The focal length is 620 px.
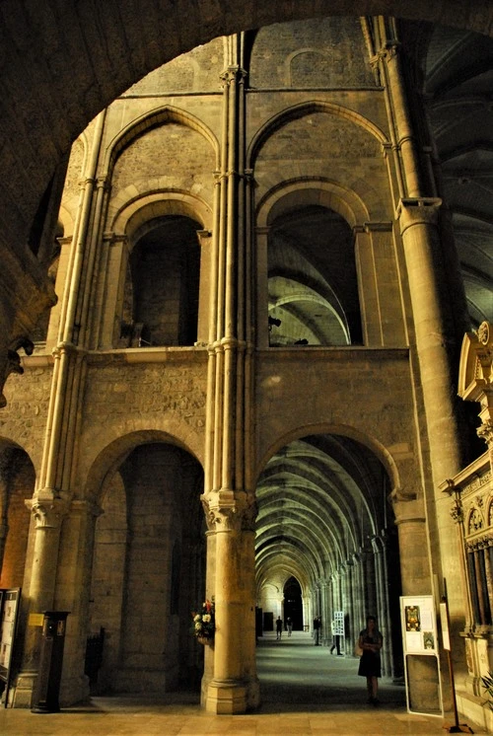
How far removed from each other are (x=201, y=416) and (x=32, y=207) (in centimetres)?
735

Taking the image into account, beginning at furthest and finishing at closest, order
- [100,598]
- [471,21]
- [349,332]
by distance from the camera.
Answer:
[349,332]
[100,598]
[471,21]

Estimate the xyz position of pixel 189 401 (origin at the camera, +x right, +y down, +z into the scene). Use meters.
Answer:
(-1.12, 0.65, 12.21)

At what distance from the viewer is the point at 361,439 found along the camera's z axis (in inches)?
476

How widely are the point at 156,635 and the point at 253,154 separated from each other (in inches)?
451

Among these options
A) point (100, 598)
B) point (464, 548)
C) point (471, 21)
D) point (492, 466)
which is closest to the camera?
point (471, 21)

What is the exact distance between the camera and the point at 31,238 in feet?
18.7

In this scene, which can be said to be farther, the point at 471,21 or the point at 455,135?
the point at 455,135

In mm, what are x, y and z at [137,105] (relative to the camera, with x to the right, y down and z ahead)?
(-2749, -6629, 15547)

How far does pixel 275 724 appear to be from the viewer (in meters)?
8.95

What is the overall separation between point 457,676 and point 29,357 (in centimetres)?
979

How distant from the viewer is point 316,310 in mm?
22078

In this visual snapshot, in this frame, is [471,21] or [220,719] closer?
[471,21]

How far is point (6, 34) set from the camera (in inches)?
173

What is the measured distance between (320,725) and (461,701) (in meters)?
2.32

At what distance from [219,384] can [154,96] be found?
325 inches

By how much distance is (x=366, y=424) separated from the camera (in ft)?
39.0

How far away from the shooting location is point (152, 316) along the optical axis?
55.6ft

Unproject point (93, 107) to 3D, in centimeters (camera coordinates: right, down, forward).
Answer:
(-138, -235, 555)

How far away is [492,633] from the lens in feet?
28.5

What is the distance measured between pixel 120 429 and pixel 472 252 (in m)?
15.4

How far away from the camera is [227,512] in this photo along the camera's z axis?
1086cm

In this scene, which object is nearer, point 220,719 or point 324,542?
point 220,719
